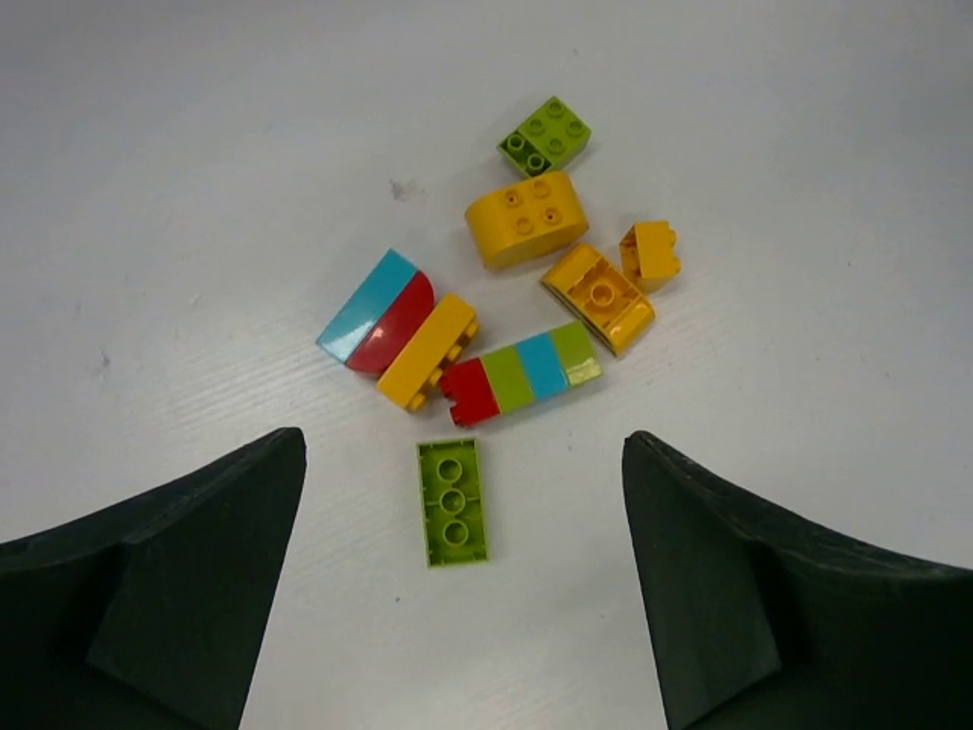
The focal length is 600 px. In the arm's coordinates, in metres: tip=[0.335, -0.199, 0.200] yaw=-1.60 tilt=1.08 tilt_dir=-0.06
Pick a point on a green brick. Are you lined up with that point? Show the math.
Green brick: pixel (447, 463)
Going straight down, the gripper lands at: (450, 468)
Offset right in the picture ≈ -0.001 m
Offset up in the picture ≈ 0.003 m
Picture right, in the arm's axes = (cos(yaw), sin(yaw)) = (cos(-1.60), sin(-1.60)) = (-0.029, -1.000)
Picture up, in the arm's axes = (-sin(yaw), cos(yaw)) = (1.000, -0.029)
Move = offset right × picture right + offset up × picture up = -0.001 × (-0.029, -1.000) + 0.003 × (1.000, -0.029) = (0.003, 0.001) m
Goal = tip + move = (0.335, -0.199) + (0.003, 0.001) = (0.338, -0.198) m
Distance to move = √(0.003² + 0.001²) = 0.003 m
Lined up (within 0.02 m)? 0.003 < 0.02, so yes
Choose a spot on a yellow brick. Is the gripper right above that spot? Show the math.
Yellow brick: pixel (528, 219)
Going straight down, the gripper lands at: (450, 468)
Offset right in the picture ≈ 0.037 m
Offset up in the picture ≈ 0.125 m
Picture right, in the arm's axes = (cos(yaw), sin(yaw)) = (cos(-1.60), sin(-1.60)) = (-0.029, -1.000)
Picture up, in the arm's axes = (-sin(yaw), cos(yaw)) = (1.000, -0.029)
Move = offset right × picture right + offset up × picture up = 0.037 × (-0.029, -1.000) + 0.125 × (1.000, -0.029) = (0.124, -0.041) m
Goal = tip + move = (0.335, -0.199) + (0.124, -0.041) = (0.459, -0.240) m
Distance to move = √(0.124² + (-0.041)²) = 0.131 m
Lined up (within 0.02 m)? 0.131 ≥ 0.02, so no
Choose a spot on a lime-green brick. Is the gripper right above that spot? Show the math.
Lime-green brick: pixel (502, 364)
Going straight down, the gripper lands at: (450, 468)
Offset right in the picture ≈ 0.025 m
Offset up in the picture ≈ 0.052 m
Picture right, in the arm's axes = (cos(yaw), sin(yaw)) = (cos(-1.60), sin(-1.60)) = (-0.029, -1.000)
Picture up, in the arm's axes = (-sin(yaw), cos(yaw)) = (1.000, -0.029)
Move = offset right × picture right + offset up × picture up = 0.025 × (-0.029, -1.000) + 0.052 × (1.000, -0.029) = (0.051, -0.027) m
Goal = tip + move = (0.335, -0.199) + (0.051, -0.027) = (0.386, -0.226) m
Distance to move = √(0.051² + (-0.027)²) = 0.058 m
Lined up (within 0.02 m)? 0.058 ≥ 0.02, so no
